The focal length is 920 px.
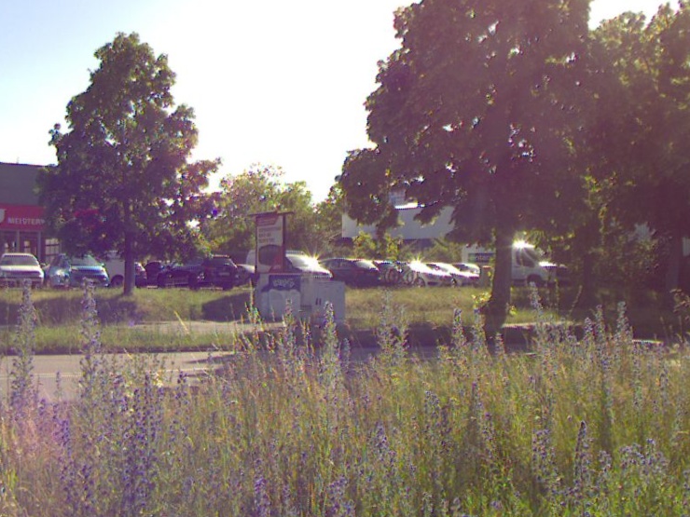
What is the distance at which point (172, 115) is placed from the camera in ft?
98.5

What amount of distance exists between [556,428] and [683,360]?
10.6 feet

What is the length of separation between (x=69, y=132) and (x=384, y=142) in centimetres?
1141

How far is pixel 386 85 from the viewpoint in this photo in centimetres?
3431

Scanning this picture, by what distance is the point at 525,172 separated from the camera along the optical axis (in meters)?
33.1

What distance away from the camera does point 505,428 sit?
5477mm

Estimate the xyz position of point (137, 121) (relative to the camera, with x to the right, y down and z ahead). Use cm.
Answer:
(-768, -491, 3333)

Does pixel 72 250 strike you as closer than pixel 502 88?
Yes

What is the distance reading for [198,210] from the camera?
3119cm

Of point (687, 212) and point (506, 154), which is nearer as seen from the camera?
point (506, 154)

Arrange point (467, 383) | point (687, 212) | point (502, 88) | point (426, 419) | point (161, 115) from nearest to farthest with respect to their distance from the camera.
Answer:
1. point (426, 419)
2. point (467, 383)
3. point (161, 115)
4. point (502, 88)
5. point (687, 212)

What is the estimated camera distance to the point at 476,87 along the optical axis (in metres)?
35.4

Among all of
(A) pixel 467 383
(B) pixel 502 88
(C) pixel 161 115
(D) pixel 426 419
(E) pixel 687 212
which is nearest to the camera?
(D) pixel 426 419

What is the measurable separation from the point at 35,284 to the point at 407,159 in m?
13.9

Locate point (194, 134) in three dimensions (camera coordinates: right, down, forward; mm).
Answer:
(-5192, -4099, 31174)

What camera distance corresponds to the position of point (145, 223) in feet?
102

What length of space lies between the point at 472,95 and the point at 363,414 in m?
26.7

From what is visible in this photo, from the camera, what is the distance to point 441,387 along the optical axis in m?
5.83

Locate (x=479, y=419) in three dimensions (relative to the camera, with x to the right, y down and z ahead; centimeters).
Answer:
(73, 88, 543)

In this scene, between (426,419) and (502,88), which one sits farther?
(502,88)

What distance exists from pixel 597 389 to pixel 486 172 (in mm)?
28473

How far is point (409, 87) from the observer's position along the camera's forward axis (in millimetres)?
31485

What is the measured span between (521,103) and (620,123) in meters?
4.59
